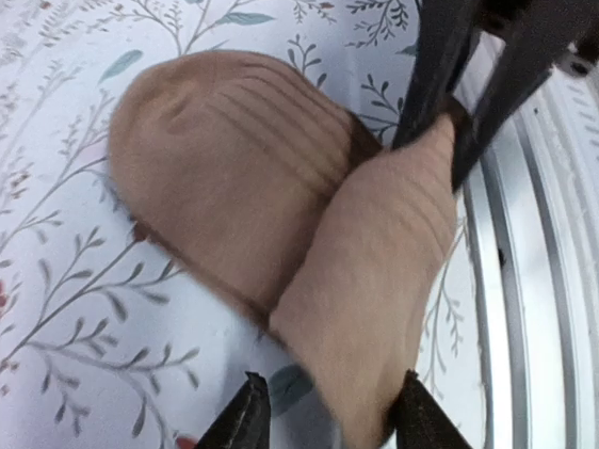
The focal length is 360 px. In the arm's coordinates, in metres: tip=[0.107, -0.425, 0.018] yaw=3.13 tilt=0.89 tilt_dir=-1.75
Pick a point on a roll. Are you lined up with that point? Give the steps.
Roll: at (367, 281)
Going straight down, the gripper lands at: (332, 395)
Error right in the image ≈ 0.003 m
Error up in the image ≈ 0.028 m
Image right, in the arm's axes = (cos(yaw), sin(yaw)) = (cos(3.13), sin(3.13)) = (-1.000, 0.012)
Image up, in the arm's axes = (-sin(yaw), cos(yaw)) = (-0.012, -1.000)
Move = error right × image right + error up × image up = 0.003 × (-1.000, 0.012) + 0.028 × (-0.012, -1.000) = (-0.003, -0.028) m
Target = tip + move = (0.107, -0.425) + (-0.003, -0.028) = (0.104, -0.453) m
Length of the move = √((-0.003)² + (-0.028)²) = 0.028 m
Lined up (within 0.02 m)? 0.028 ≥ 0.02, so no
